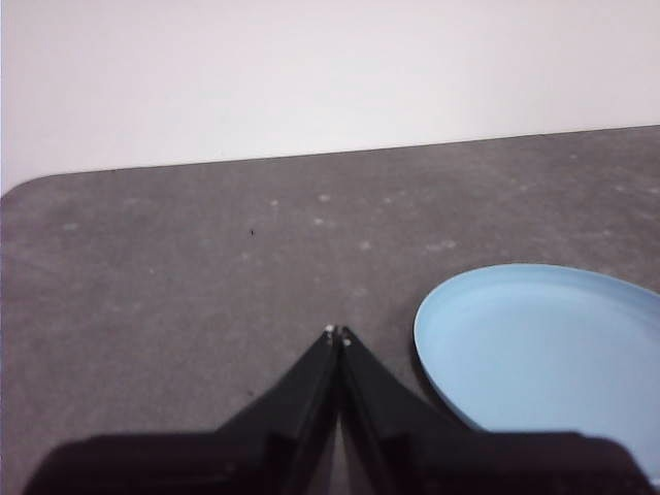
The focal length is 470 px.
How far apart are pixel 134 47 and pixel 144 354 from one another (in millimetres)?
484

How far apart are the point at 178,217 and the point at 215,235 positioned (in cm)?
7.4

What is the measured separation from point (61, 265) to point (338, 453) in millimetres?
349

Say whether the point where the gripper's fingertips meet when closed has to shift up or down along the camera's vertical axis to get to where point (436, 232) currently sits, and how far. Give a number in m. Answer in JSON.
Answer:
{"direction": "up", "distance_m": 0.047}

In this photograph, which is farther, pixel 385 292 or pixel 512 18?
pixel 512 18

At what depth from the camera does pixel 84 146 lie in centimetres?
69.3

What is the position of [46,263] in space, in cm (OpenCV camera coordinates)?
(-28.9, 1.5, 46.7)

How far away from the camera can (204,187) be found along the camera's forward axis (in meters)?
0.648

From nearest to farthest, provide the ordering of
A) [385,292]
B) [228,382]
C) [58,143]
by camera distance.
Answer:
1. [228,382]
2. [385,292]
3. [58,143]

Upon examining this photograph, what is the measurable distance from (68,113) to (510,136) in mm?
705

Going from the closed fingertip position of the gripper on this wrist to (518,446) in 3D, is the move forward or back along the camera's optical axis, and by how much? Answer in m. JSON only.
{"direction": "back", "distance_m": 0.068}

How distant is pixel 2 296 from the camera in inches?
16.36

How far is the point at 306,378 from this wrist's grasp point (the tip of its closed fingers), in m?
0.026

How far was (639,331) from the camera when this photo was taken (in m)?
0.346

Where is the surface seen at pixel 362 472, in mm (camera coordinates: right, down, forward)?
(5, 43, 90)

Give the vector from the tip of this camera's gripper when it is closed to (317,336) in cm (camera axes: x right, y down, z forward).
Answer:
(-1.7, 3.9, 23.7)

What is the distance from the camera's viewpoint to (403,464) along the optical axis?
0.190 ft

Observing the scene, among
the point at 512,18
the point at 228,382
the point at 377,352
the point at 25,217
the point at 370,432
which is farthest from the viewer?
the point at 512,18

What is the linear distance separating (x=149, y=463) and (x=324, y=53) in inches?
28.29

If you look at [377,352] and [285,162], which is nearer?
[377,352]

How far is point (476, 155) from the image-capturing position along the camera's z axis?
745 mm

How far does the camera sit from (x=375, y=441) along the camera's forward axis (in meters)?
0.076

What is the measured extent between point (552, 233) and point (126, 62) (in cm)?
59.5

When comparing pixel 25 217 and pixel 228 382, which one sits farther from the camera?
pixel 25 217

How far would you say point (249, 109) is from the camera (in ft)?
2.346

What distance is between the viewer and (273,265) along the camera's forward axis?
1.498 feet

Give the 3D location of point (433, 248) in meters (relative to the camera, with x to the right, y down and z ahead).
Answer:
(0.099, 0.000, 0.483)
